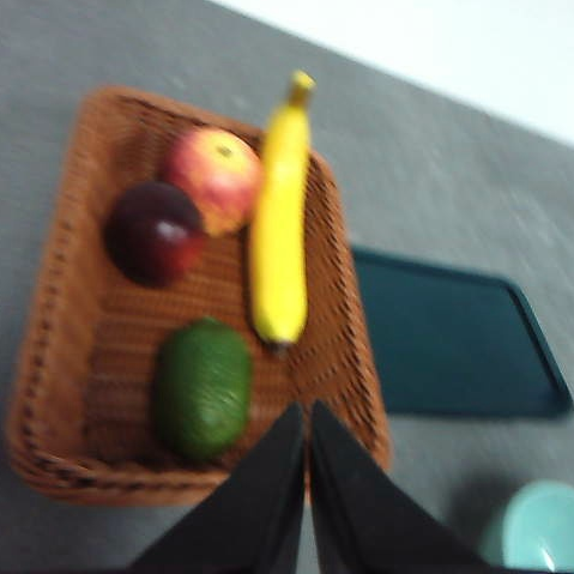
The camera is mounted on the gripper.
Looking at this photo, what's the depth of the brown wicker basket near <60, 360>? (Unit: centimetres) Answer: approximately 27.0cm
What depth would a depth sensor at the camera report for the dark red-purple fruit near <152, 233>? (Unit: centimetres) Answer: approximately 32.8cm
How much is the distance from the yellow banana near <281, 228> to the red apple near <216, 177>? (Unit: centimetres) Answer: approximately 6.0cm
How wide does the avocado near <200, 390> measure? (Unit: centimetres) Answer: approximately 5.4cm
